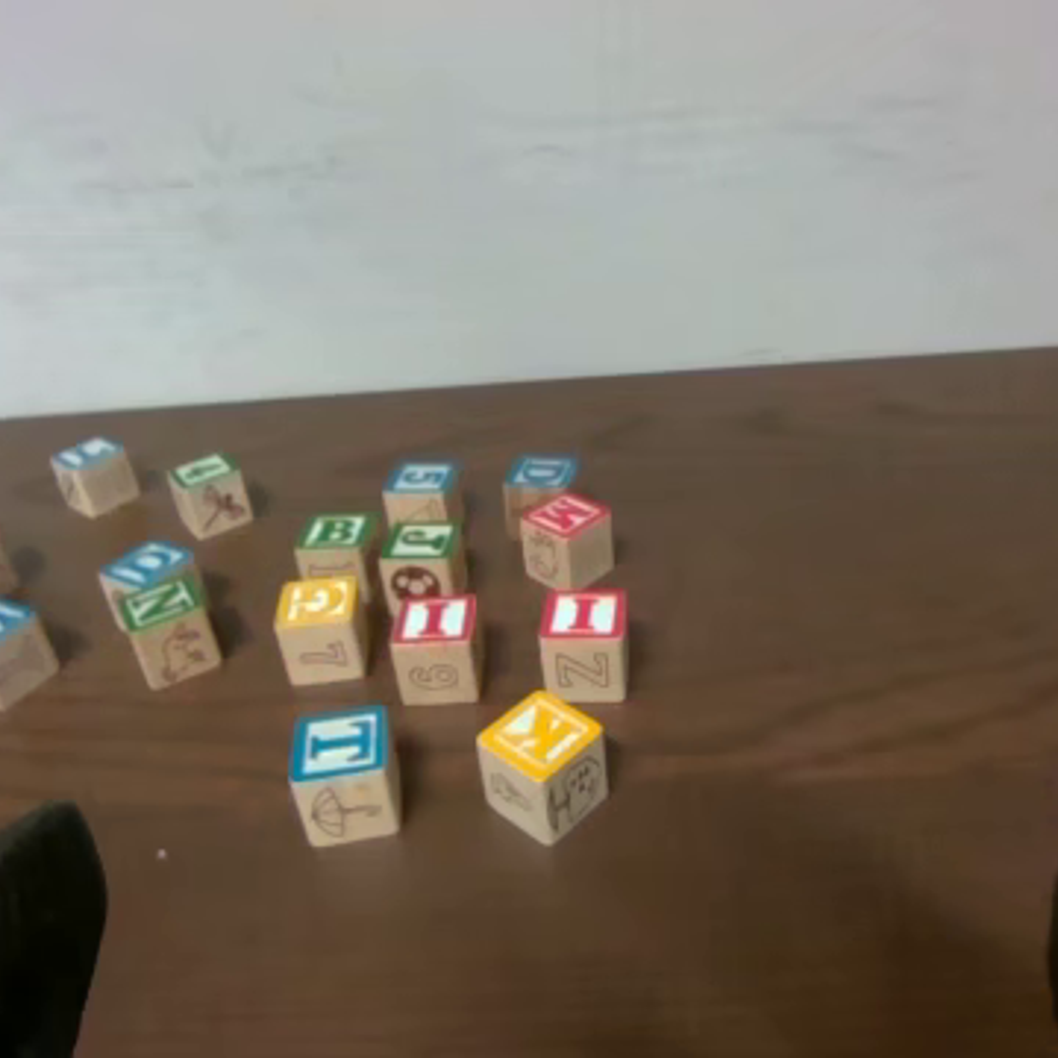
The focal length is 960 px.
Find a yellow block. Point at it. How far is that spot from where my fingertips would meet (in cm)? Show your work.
Where the fingertips would meet: at (559, 875), depth ≈ 9.5 cm
Yellow block: at (542, 733), depth ≈ 30.5 cm
Forward = object depth − fingertip depth = 30.5 − 9.5 = 21.0 cm
Right of the fingertips ≈ -0.6 cm
Down from the fingertips ≈ 3.2 cm
Straight-line distance = √(forward² + right² + down²) = √(21.0² + (-0.6)² + 3.2²) = 21.3 cm
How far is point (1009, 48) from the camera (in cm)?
52.7
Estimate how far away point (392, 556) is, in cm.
40.1
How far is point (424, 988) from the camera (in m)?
0.266
